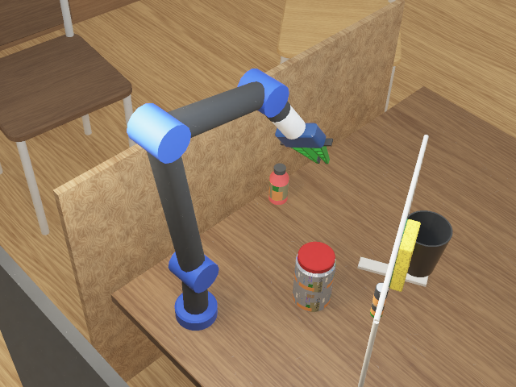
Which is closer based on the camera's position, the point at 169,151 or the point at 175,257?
the point at 169,151

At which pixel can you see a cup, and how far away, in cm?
(429, 235), 140.3 cm

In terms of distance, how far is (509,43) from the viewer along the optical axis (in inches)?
136.39

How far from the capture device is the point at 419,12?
363.6cm

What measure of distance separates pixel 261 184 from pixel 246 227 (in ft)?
1.09

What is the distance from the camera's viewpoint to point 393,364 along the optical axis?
1.53 metres

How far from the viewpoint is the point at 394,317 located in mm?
1610

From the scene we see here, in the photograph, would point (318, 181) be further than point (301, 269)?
Yes

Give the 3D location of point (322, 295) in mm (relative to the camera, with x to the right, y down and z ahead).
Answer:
(139, 219, 1572)

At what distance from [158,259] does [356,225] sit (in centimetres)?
53.0

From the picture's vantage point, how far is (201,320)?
155.1 centimetres

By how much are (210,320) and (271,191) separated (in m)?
0.40

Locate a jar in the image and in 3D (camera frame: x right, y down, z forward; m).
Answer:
[314,276], at (0.116, 0.173, 1.520)

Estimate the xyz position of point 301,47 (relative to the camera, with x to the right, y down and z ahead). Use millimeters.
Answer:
(156, -515, 2591)

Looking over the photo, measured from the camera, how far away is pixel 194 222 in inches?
53.43

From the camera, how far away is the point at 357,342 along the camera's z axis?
5.127ft

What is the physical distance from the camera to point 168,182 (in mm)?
1236

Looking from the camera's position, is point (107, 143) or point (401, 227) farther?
point (107, 143)

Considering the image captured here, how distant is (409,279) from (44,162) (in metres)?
1.66
